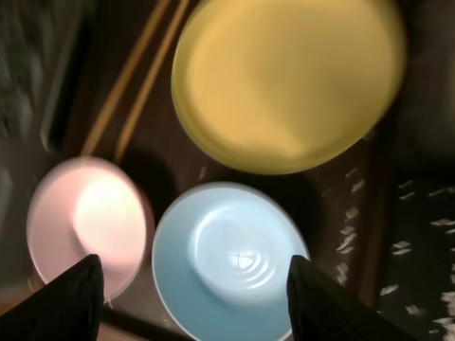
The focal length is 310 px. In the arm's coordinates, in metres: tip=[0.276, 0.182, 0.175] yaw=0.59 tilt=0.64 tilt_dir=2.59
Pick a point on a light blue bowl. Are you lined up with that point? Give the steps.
Light blue bowl: at (228, 241)
Going straight down, the gripper lands at: (254, 239)
Gap right in the image ~ -0.022 m
Gap up in the image ~ -0.002 m
Image right, in the arm's axes = (cos(yaw), sin(yaw)) = (cos(0.59), sin(0.59)) = (0.831, 0.556)
Image up, in the arm's axes = (-sin(yaw), cos(yaw)) = (-0.556, 0.831)
Move = gap right * image right + gap up * image up = -0.022 * (0.831, 0.556) + (-0.002) * (-0.556, 0.831) = (-0.017, -0.014) m
Target = tip + move = (0.276, 0.182) + (-0.017, -0.014) = (0.259, 0.168) m
Distance to move = sqrt((-0.017)**2 + (-0.014)**2) = 0.022 m
Lined up (within 0.02 m)? 0.022 >= 0.02, so no
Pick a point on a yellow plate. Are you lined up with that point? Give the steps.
Yellow plate: at (287, 72)
Going straight down, the gripper lands at: (254, 239)
Gap right in the image ~ 0.033 m
Gap up in the image ~ 0.149 m
Image right, in the arm's axes = (cos(yaw), sin(yaw)) = (cos(0.59), sin(0.59)) = (0.831, 0.556)
Image up, in the arm's axes = (-sin(yaw), cos(yaw)) = (-0.556, 0.831)
Move = gap right * image right + gap up * image up = 0.033 * (0.831, 0.556) + 0.149 * (-0.556, 0.831) = (-0.055, 0.142) m
Target = tip + move = (0.276, 0.182) + (-0.055, 0.142) = (0.221, 0.324) m
Distance to move = sqrt((-0.055)**2 + 0.142**2) = 0.152 m
Lined up (within 0.02 m)? 0.152 >= 0.02, so no
